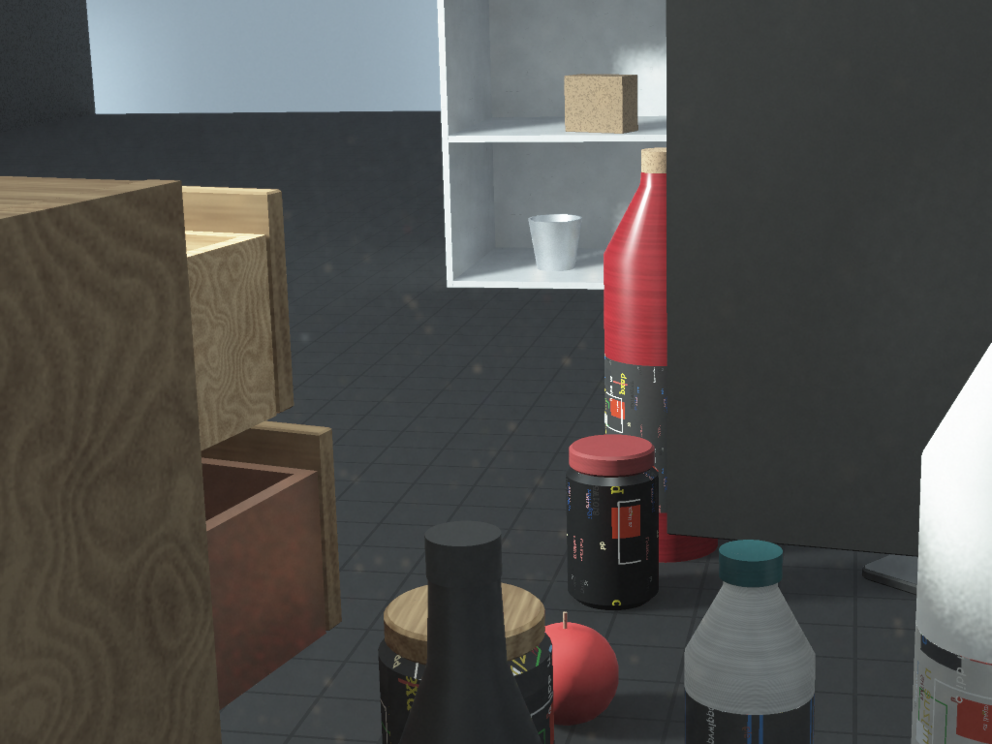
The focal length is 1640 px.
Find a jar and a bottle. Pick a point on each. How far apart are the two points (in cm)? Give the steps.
Jar: pixel (612, 521), depth ≈ 114.7 cm
Bottle: pixel (749, 658), depth ≈ 76.6 cm
Difference across the image ≈ 4.7 cm
Depth difference = 114.7 - 76.6 = 38.1 cm
Distance = √(difference across the image² + depth difference²) = √(4.7² + 38.1²) = 38.4 cm
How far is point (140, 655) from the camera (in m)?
0.621
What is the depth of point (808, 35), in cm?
82.8
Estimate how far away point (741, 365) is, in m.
0.880
